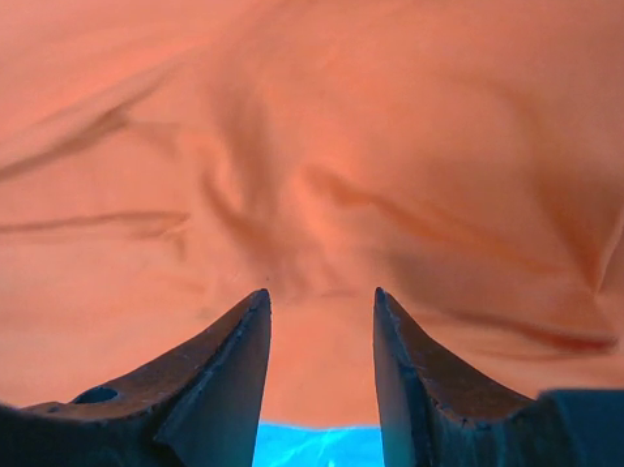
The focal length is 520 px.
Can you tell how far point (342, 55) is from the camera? 179 mm.
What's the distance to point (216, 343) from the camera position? 104 mm.
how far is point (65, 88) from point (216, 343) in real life 154 mm.
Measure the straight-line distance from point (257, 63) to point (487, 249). 110 mm.
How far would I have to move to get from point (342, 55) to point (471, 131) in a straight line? 52 mm.
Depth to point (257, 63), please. 187 mm.
